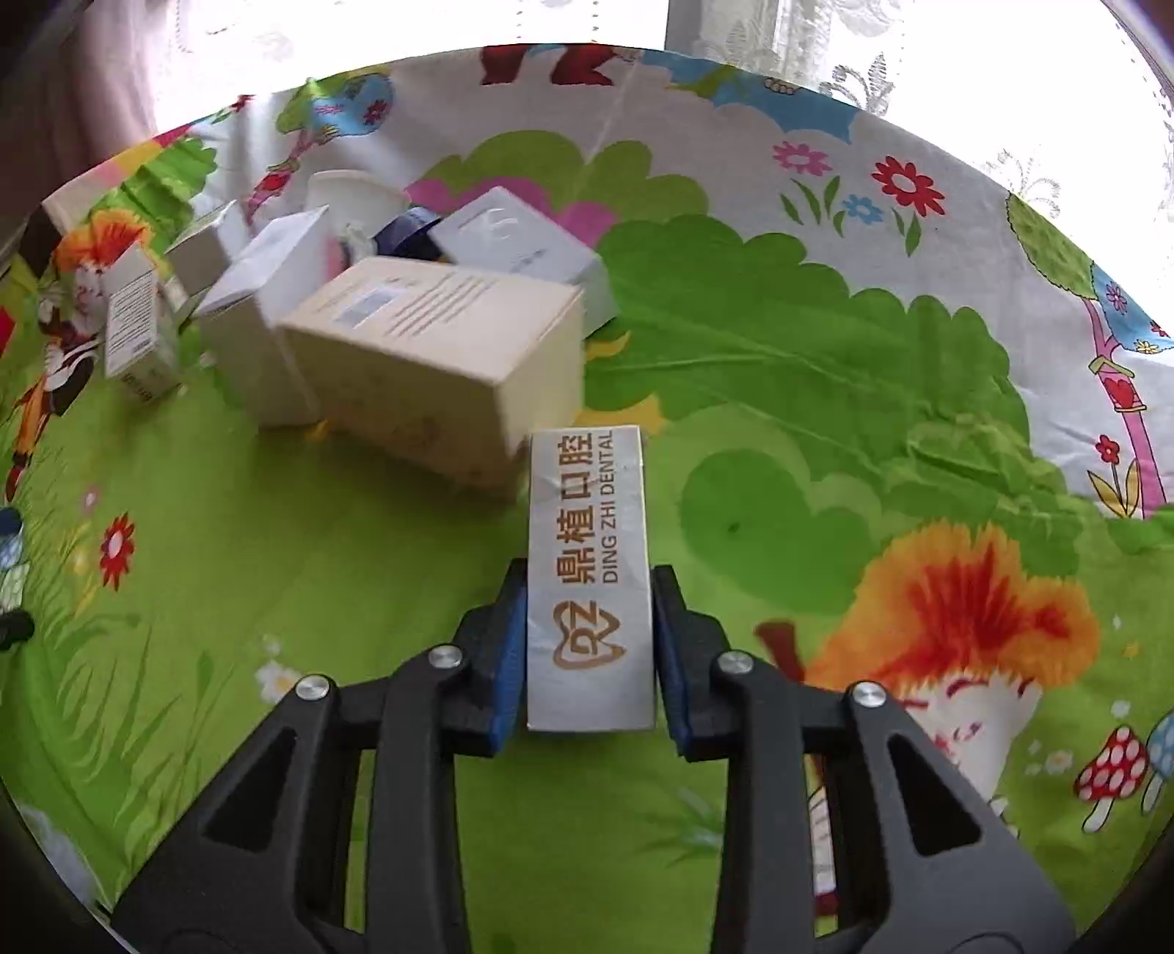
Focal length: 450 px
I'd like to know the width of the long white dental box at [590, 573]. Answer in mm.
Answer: 30 mm
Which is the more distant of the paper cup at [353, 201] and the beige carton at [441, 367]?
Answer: the paper cup
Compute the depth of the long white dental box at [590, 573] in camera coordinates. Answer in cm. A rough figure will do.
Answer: 11 cm
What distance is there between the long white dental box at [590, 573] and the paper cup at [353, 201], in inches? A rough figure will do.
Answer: 10 in
